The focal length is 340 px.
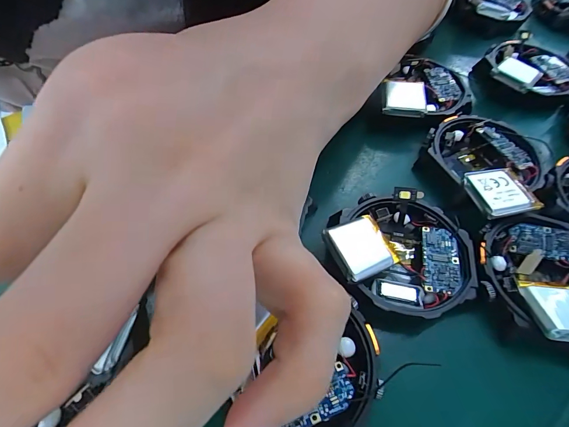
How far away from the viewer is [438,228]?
5.11 inches

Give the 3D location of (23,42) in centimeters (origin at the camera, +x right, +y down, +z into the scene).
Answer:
(-15.0, -9.8, 19.6)

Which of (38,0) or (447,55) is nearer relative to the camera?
(38,0)

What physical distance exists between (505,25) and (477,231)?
16.9cm

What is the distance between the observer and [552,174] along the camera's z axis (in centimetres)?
15.1

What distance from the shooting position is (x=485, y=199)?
13.1cm

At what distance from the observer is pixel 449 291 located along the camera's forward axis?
0.114 m

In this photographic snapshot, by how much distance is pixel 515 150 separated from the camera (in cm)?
15.6

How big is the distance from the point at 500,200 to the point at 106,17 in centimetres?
21.7

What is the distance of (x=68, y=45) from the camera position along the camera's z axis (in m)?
0.200

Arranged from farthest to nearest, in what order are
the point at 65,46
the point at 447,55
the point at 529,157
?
the point at 447,55, the point at 65,46, the point at 529,157

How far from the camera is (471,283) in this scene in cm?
11.7

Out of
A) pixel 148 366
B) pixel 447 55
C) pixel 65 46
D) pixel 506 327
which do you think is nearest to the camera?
pixel 148 366

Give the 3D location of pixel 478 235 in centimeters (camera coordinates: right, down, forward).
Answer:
(7.4, 0.8, 13.1)

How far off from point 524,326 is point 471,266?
0.024 metres

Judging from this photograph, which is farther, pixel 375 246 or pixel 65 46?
pixel 65 46

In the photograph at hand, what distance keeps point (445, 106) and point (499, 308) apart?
103 millimetres

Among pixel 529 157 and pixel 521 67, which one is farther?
pixel 521 67

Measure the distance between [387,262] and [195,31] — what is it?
10.0cm

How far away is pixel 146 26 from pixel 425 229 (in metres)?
0.199

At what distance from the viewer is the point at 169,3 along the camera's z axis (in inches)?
8.12

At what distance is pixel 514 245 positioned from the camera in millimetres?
128

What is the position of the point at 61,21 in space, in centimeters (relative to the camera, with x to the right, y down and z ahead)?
(-12.0, -10.3, 18.3)
